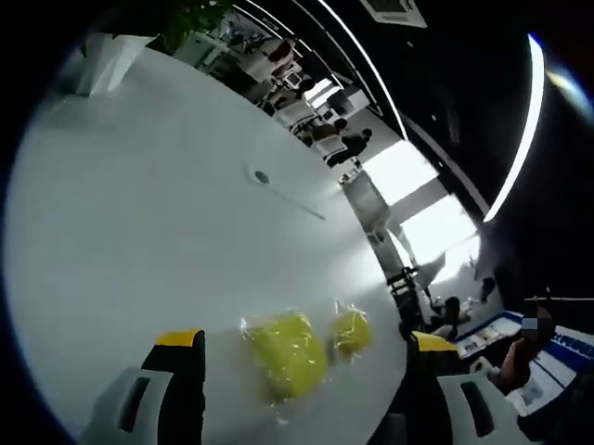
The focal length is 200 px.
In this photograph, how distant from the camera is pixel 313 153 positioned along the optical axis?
1.016m

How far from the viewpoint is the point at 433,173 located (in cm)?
403.2

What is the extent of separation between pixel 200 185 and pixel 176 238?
10.4 cm

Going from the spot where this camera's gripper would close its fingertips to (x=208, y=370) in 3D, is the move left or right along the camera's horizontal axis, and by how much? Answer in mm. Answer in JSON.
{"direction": "left", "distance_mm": 91}

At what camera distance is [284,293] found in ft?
0.944

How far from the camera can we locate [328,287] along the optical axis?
39.8cm

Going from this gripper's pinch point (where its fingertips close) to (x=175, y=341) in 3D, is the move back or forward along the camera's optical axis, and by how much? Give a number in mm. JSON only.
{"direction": "back", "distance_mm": 46}

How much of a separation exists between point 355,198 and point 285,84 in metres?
2.435

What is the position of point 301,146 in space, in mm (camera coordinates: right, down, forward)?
(-30, -478, 880)

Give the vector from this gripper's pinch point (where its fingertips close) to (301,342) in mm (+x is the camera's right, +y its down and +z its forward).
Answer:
(-4, 62, 77)

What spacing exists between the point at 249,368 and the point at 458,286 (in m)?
4.529

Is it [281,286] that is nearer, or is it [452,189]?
[281,286]

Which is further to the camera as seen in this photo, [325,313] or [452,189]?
[452,189]

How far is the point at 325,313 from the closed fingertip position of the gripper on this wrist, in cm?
23.4

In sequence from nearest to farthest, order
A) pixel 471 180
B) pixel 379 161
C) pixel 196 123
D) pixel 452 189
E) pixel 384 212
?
pixel 196 123
pixel 384 212
pixel 471 180
pixel 452 189
pixel 379 161

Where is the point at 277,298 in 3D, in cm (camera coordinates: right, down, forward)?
(-4.3, 7.8, 27.0)

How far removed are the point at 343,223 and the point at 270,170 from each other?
370 mm

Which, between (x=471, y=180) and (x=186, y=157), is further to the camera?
(x=471, y=180)

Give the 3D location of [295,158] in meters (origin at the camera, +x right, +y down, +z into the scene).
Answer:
(-0.045, -0.325, 0.699)

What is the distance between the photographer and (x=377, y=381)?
355 millimetres

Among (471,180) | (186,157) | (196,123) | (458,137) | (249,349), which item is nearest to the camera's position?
(249,349)

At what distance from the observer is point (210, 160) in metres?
0.295

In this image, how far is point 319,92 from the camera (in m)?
5.214

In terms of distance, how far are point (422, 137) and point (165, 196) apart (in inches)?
198.51

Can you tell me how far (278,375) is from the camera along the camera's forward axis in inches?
6.46

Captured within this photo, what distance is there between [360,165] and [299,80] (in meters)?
2.550

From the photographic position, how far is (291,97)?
1934 mm
